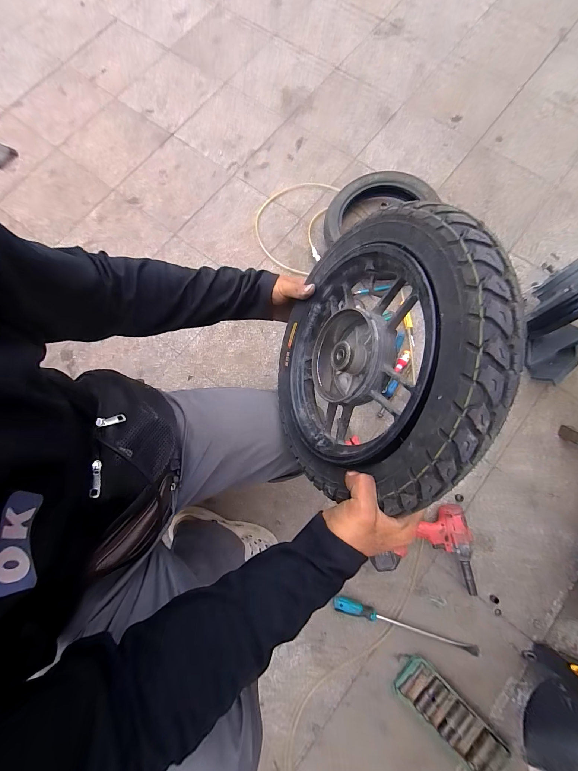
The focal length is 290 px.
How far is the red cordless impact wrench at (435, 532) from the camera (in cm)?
72.1
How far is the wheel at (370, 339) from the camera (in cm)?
38.1
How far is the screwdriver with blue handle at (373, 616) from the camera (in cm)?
70.7
